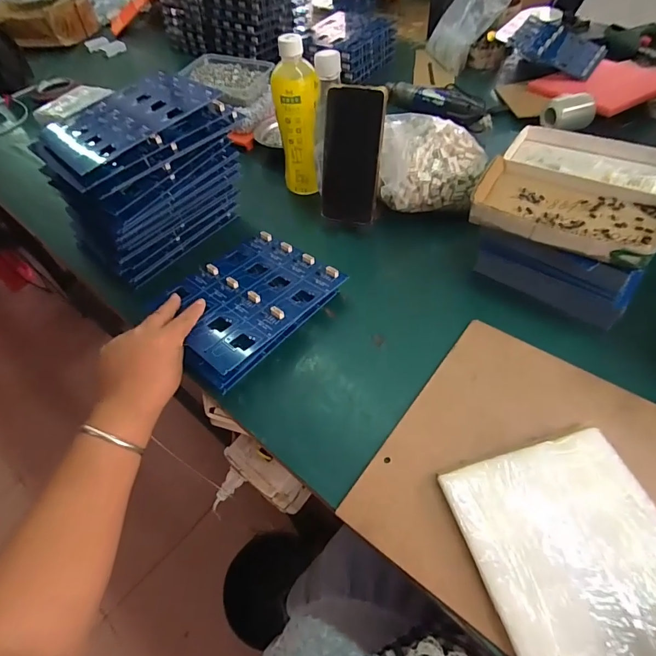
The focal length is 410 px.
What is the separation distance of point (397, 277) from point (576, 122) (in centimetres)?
42.4

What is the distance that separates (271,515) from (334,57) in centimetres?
102.9

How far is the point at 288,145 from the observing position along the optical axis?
23.32 inches

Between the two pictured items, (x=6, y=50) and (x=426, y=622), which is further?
(x=6, y=50)

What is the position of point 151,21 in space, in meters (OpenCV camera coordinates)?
(-0.542, -0.946, 1.253)

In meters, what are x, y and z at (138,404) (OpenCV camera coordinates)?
(-0.178, 0.071, 0.381)

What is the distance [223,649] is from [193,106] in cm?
112.3

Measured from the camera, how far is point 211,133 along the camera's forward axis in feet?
1.691

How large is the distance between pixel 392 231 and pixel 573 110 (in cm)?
35.0

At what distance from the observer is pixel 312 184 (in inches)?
24.75

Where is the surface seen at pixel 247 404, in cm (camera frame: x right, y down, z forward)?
(-8.5, 8.2, 43.1)

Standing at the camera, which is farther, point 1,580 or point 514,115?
point 514,115

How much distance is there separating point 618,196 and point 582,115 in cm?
27.8

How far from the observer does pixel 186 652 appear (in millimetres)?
938

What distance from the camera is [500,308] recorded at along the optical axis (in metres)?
0.512

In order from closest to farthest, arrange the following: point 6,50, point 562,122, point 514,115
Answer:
point 562,122 < point 514,115 < point 6,50

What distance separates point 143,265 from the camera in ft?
1.788

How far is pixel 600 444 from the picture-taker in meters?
0.360

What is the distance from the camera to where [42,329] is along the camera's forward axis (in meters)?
1.777

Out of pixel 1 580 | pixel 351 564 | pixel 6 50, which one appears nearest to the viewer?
pixel 1 580

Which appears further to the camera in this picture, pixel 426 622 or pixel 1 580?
pixel 426 622

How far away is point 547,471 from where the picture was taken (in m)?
0.347

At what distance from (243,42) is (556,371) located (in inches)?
37.69
